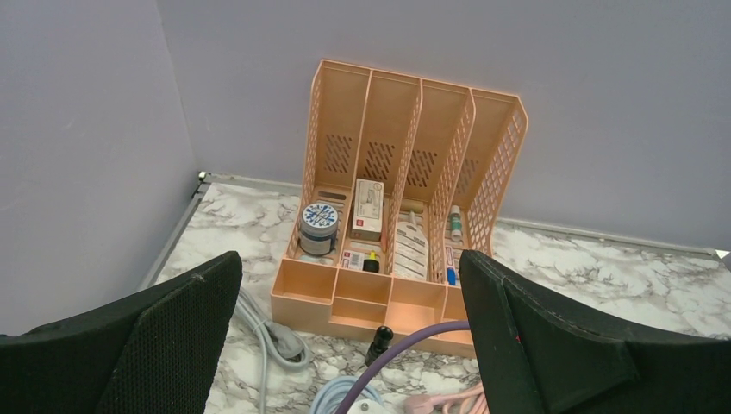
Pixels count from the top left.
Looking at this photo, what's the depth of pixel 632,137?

Roughly 64.9 centimeters.

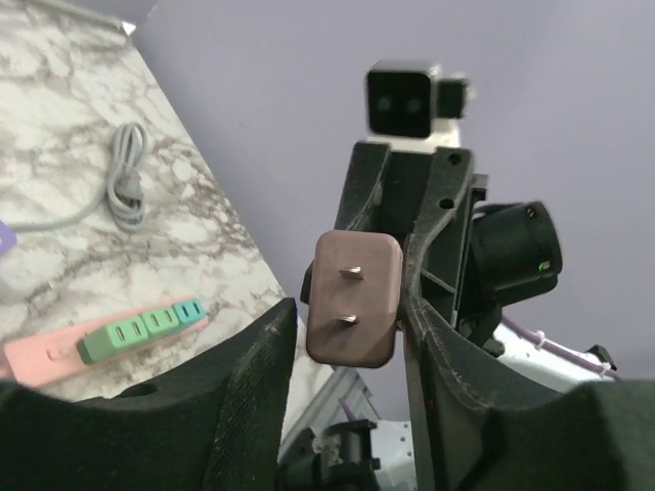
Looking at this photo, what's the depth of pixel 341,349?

Roughly 13.0 centimeters.

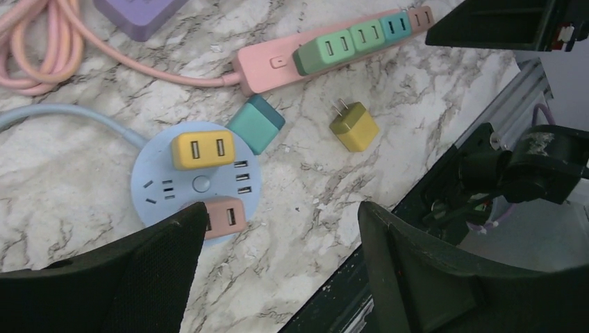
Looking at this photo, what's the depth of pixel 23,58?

Roughly 20.6 centimeters.

